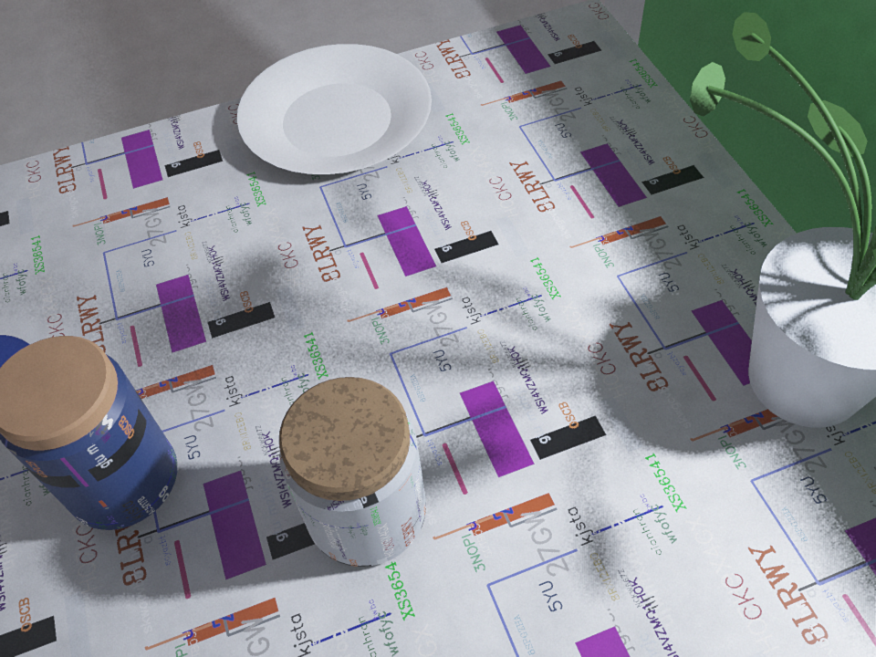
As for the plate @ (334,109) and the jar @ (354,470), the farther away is the plate.
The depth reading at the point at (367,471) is 47.4cm.
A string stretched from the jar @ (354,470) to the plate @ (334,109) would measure 44.7cm.
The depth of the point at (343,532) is 50.8cm.
